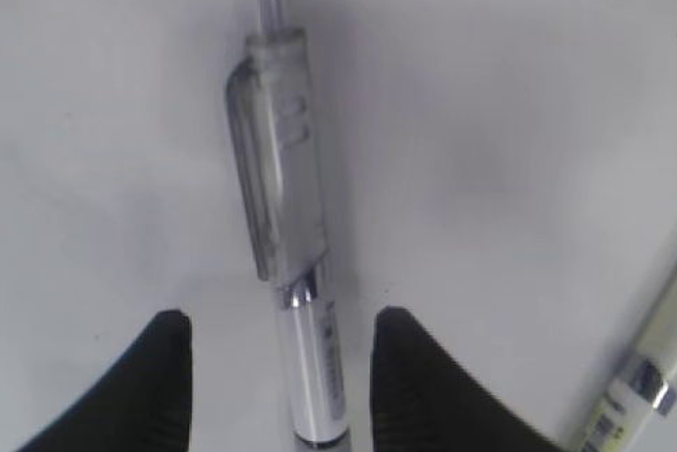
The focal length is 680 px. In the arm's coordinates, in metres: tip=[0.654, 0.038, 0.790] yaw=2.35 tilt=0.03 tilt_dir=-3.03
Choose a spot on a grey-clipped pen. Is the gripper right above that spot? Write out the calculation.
Grey-clipped pen: at (296, 271)
Going straight down, the gripper lands at: (279, 318)
Offset right in the image ≈ 0.003 m
Offset up in the image ≈ 0.010 m
Image right, in the arm's axes = (cos(yaw), sin(yaw)) = (cos(2.35), sin(2.35)) = (-0.703, 0.711)
Image up, in the arm's axes = (-sin(yaw), cos(yaw)) = (-0.711, -0.703)
Move = offset right × image right + offset up × image up = 0.003 × (-0.703, 0.711) + 0.010 × (-0.711, -0.703) = (-0.009, -0.005) m
Goal = tip + move = (0.654, 0.038) + (-0.009, -0.005) = (0.645, 0.033) m
Length of the move = √((-0.009)² + (-0.005)²) = 0.010 m
Lined up (within 0.02 m)? 0.010 < 0.02, so yes
